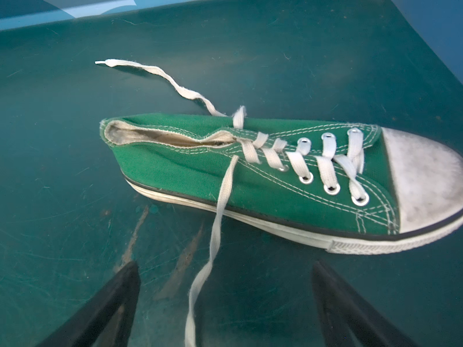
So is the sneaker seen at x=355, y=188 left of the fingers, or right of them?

Right

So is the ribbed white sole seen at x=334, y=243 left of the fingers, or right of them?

Right

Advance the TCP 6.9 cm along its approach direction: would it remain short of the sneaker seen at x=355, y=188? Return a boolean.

False

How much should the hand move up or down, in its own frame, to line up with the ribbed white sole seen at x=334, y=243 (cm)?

2.1 cm down

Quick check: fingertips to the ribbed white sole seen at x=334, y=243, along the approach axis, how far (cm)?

3.3 cm

